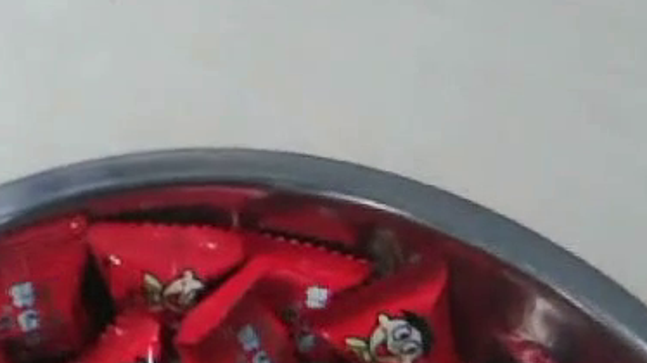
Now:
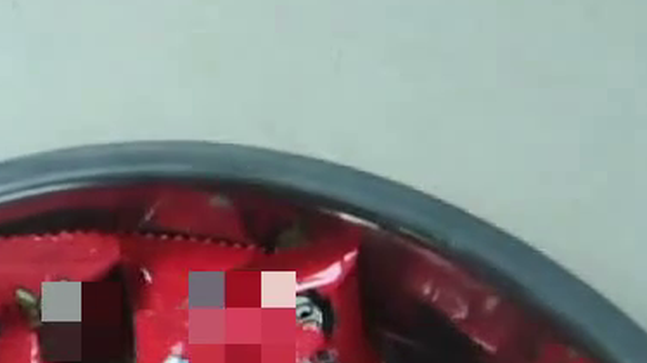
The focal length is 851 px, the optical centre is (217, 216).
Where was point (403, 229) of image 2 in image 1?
[500, 257]
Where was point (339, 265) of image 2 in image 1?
[437, 285]
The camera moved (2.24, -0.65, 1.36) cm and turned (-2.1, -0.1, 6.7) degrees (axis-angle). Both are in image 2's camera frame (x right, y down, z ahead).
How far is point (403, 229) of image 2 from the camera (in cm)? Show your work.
Same point in image 1: (500, 257)
Lens distortion: small
Corrected for the turn = (500, 257) rotated by (2.1, 0.1, -6.7) degrees = (503, 192)
Disparity in x = 503 − 403 = 100 px
Pixels from centre = 503 − 217 = 286 px
Depth = (focal length × move right − pixels from centre × move ahead) / disparity = (851 × 2.24 − 286 × 1.36) / 100 = (1906.24 − 388.96) / 100 = 1517.28 / 100 = 15.2 cm
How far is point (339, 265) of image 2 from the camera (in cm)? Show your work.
Same point in image 1: (437, 285)
Lens distortion: small
Corrected for the turn = (437, 285) rotated by (2.1, 0.1, -6.7) degrees = (443, 228)
Disparity in x = 443 − 339 = 104 px
Pixels from centre = 443 − 217 = 226 px
Depth = (focal length × move right − pixels from centre × move ahead) / disparity = (851 × 2.24 − 226 × 1.36) / 104 = (1906.24 − 307.36) / 104 = 1598.88 / 104 = 15.4 cm
